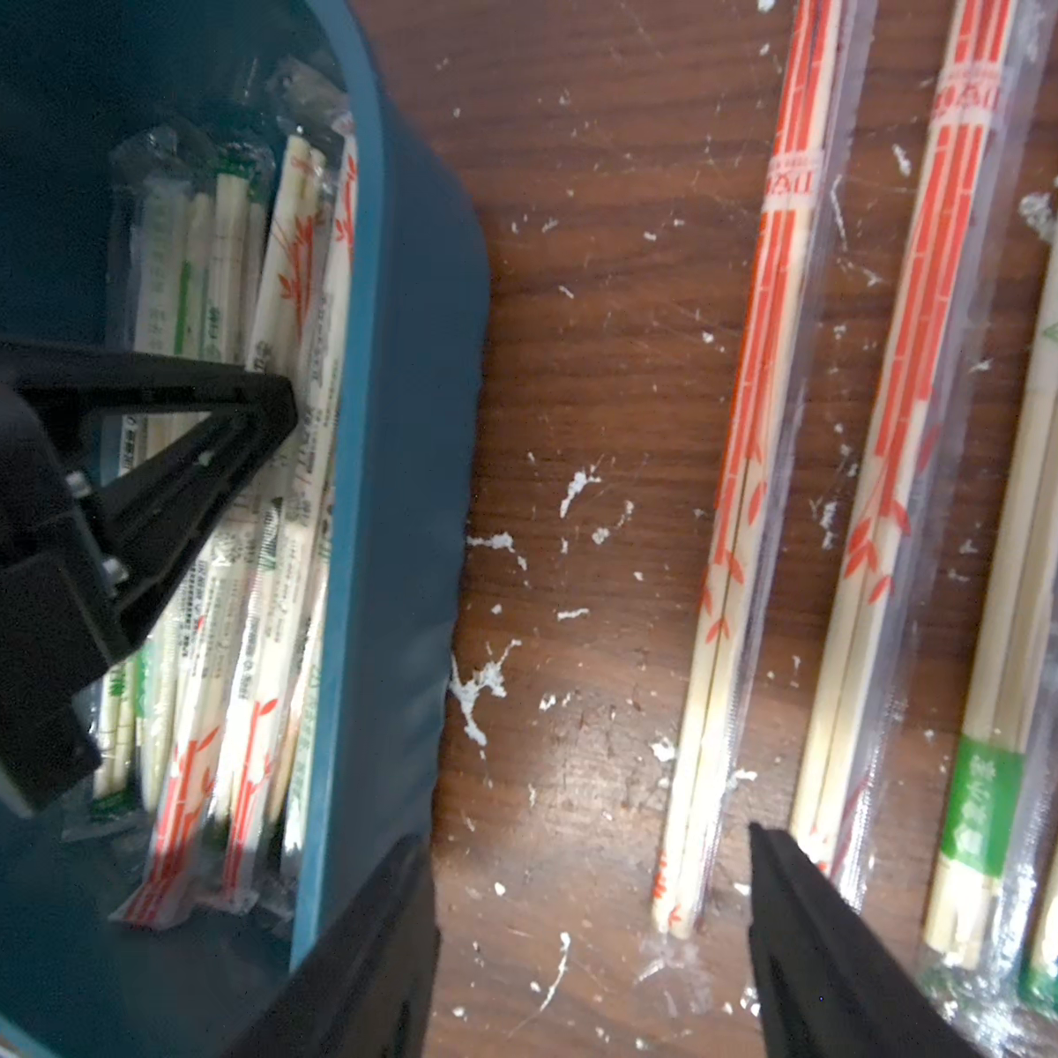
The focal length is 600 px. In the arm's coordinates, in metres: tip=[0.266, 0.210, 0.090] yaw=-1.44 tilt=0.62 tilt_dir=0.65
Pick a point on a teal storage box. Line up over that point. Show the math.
Teal storage box: at (29, 82)
Spot straight below the gripper: (668, 749)
Gap right in the image ≈ -0.168 m
Gap up in the image ≈ 0.172 m
Image right, in the arm's axes = (cos(yaw), sin(yaw)) = (cos(-1.44), sin(-1.44)) = (0.130, -0.991)
Image up, in the arm's axes = (-sin(yaw), cos(yaw)) = (0.991, 0.130)
Move = gap right × image right + gap up × image up = -0.168 × (0.130, -0.991) + 0.172 × (0.991, 0.130) = (0.149, 0.189) m
New position = tip + move = (0.266, 0.210) + (0.149, 0.189) = (0.415, 0.399) m
Distance to move = √(0.149² + 0.189²) = 0.241 m
Already lined up (within 0.02 m)? 0.241 ≥ 0.02, so no
